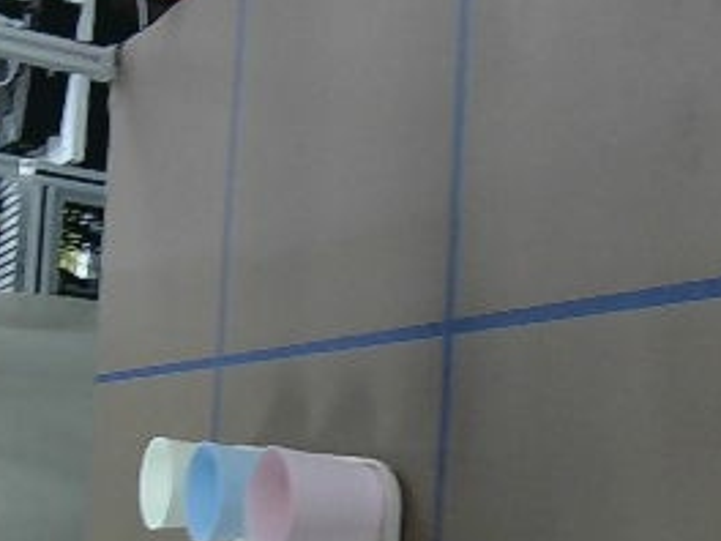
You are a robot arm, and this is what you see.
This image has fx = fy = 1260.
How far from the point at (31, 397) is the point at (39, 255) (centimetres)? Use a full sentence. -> The distance separating the point at (39, 255) and the point at (31, 397) is roughly 24.1 centimetres.
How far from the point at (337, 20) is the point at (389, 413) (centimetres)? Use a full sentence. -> The distance separating the point at (389, 413) and the point at (337, 20) is roughly 34.0 centimetres.
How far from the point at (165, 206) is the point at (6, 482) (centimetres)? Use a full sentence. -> The distance separating the point at (6, 482) and the point at (165, 206) is roughly 84.5 centimetres.
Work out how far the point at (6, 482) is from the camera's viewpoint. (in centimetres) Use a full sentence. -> Seen from the camera, the point at (6, 482) lies at a depth of 201.4 centimetres.
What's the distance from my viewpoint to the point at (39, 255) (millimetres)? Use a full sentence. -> The range from the camera to the point at (39, 255) is 2122 millimetres.
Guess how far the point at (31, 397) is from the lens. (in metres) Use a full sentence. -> In this image, the depth of the point at (31, 397) is roughly 2.046 metres.
